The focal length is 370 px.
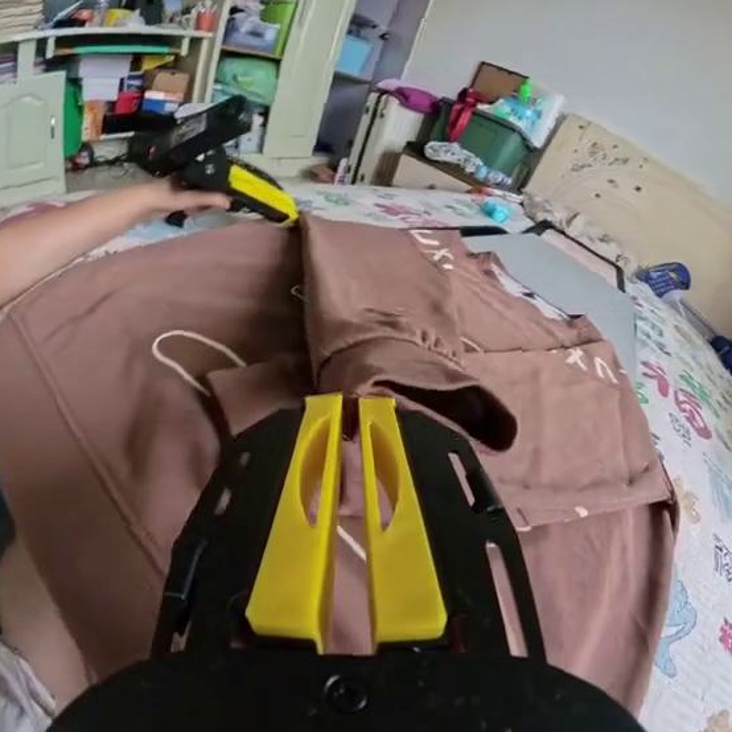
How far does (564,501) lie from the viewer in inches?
13.20

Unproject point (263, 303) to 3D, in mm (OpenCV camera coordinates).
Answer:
(-120, -76, 427)

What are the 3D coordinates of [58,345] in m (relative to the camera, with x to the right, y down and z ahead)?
(-0.288, -0.027, 0.278)

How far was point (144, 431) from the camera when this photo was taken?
248 millimetres

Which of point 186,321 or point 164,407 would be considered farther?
point 186,321

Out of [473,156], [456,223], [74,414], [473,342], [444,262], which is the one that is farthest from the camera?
[473,156]

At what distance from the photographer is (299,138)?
2.84 metres

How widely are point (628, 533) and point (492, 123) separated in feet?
8.31

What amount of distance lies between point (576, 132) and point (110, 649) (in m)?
3.06

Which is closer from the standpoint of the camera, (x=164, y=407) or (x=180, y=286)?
(x=164, y=407)

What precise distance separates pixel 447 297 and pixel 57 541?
56.4cm

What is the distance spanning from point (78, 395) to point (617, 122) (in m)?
3.07

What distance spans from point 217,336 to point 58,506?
0.22 meters

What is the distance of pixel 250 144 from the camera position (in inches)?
105.74

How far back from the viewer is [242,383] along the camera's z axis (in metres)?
0.30

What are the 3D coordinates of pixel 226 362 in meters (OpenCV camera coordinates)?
(-0.131, -0.005, 0.334)

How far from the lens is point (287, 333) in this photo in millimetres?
396

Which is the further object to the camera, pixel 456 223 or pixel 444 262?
pixel 456 223

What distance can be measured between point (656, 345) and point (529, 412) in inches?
37.80

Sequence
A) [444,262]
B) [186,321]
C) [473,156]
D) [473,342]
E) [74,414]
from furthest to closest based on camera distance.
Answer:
[473,156], [444,262], [473,342], [186,321], [74,414]

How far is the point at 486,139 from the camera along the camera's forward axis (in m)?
2.14

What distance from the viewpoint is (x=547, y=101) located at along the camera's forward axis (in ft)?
6.77

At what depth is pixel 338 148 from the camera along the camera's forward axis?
3.33m
